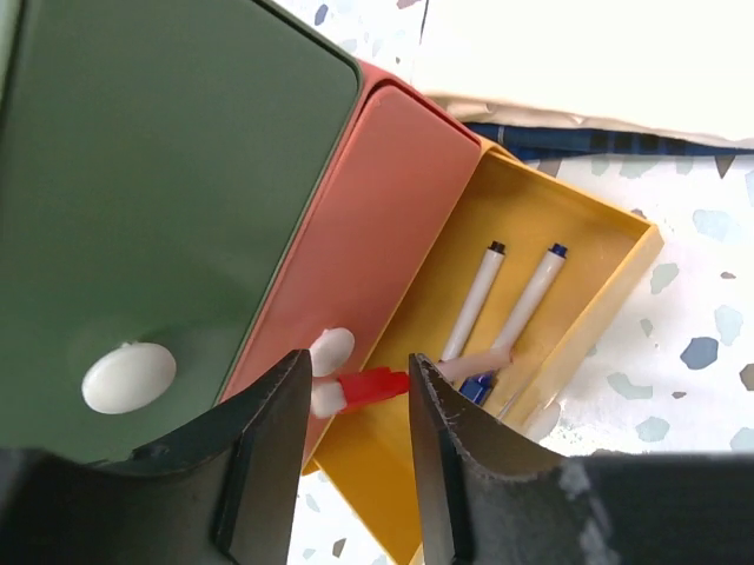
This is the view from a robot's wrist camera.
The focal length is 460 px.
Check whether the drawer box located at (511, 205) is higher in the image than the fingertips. Yes
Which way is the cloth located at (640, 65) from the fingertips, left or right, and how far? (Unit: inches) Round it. right: 4
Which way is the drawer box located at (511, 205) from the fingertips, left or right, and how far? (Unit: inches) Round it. right: 3
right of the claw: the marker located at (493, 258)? Yes
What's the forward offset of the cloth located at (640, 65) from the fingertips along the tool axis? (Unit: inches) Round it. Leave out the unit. 4
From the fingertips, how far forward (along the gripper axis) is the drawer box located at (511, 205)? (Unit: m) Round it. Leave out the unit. 0.11
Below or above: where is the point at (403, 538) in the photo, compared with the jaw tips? Below
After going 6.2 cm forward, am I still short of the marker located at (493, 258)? Yes
